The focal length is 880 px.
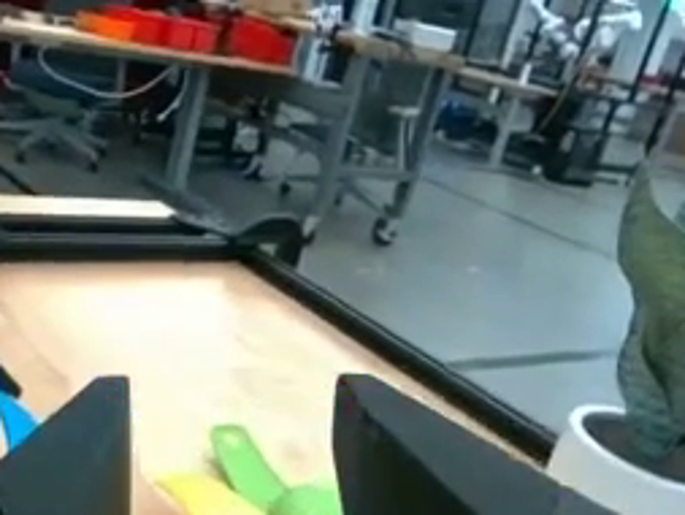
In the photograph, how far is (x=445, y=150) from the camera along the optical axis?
6302mm

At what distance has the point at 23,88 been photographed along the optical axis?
3.978 metres

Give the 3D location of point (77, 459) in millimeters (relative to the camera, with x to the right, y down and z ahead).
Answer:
(-24, 18, 76)

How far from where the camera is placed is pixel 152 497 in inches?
18.56

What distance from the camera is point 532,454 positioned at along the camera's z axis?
673 millimetres

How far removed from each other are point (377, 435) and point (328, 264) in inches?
151.22

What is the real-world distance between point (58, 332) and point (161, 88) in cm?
376.7

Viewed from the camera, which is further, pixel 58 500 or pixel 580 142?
pixel 580 142

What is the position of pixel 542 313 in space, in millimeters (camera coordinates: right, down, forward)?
(838, 244, 4117)

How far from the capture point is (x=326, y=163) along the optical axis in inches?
167.35

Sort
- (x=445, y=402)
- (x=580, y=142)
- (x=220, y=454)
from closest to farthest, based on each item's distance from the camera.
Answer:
1. (x=220, y=454)
2. (x=445, y=402)
3. (x=580, y=142)

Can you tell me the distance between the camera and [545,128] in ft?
19.676

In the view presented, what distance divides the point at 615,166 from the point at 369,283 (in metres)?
2.897

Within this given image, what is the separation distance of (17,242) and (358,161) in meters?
3.952

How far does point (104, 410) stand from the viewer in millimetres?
89

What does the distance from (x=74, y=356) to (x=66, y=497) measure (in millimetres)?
555

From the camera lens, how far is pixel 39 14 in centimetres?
381.4

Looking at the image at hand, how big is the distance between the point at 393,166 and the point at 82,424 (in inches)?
177.21

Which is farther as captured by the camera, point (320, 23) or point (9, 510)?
point (320, 23)

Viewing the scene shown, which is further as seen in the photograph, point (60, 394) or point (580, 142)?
point (580, 142)

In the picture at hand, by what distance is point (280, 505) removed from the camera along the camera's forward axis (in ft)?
1.513

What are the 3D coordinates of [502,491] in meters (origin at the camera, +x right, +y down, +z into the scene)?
(0.013, 0.019, 0.077)

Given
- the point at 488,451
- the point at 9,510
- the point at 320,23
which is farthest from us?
the point at 320,23
